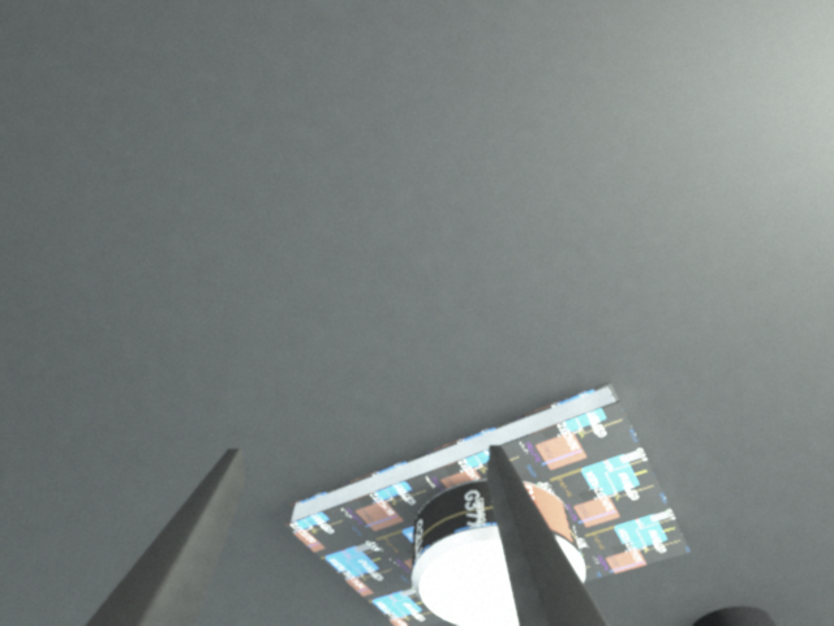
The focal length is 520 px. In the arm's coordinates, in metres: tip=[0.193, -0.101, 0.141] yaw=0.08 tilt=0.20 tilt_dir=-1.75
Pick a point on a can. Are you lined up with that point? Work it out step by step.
Can: at (473, 553)
Spot straight below the gripper: (383, 325)
Gap right in the picture ≈ 0.043 m
Gap up in the picture ≈ -0.092 m
Picture right, in the arm's axes = (cos(yaw), sin(yaw)) = (cos(0.08), sin(0.08)) = (0.997, 0.080)
Picture up, in the arm's axes = (-sin(yaw), cos(yaw)) = (-0.080, 0.997)
Move = gap right × picture right + gap up × picture up = 0.043 × (0.997, 0.080) + (-0.092) × (-0.080, 0.997) = (0.050, -0.088) m
Target = tip + move = (0.193, -0.101) + (0.050, -0.088) = (0.243, -0.189) m
Length of the move = √(0.050² + (-0.088)²) = 0.101 m
Lined up (within 0.02 m)? 0.101 ≥ 0.02, so no
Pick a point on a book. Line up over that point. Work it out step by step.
Book: at (546, 455)
Spot straight below the gripper: (383, 325)
Gap right in the picture ≈ 0.079 m
Gap up in the picture ≈ -0.065 m
Picture right, in the arm's axes = (cos(yaw), sin(yaw)) = (cos(0.08), sin(0.08)) = (0.997, 0.080)
Picture up, in the arm's axes = (-sin(yaw), cos(yaw)) = (-0.080, 0.997)
Move = gap right × picture right + gap up × picture up = 0.079 × (0.997, 0.080) + (-0.065) × (-0.080, 0.997) = (0.084, -0.058) m
Target = tip + move = (0.193, -0.101) + (0.084, -0.058) = (0.277, -0.159) m
Length of the move = √(0.084² + (-0.058)²) = 0.102 m
Lined up already (within 0.02 m)? 0.102 ≥ 0.02, so no
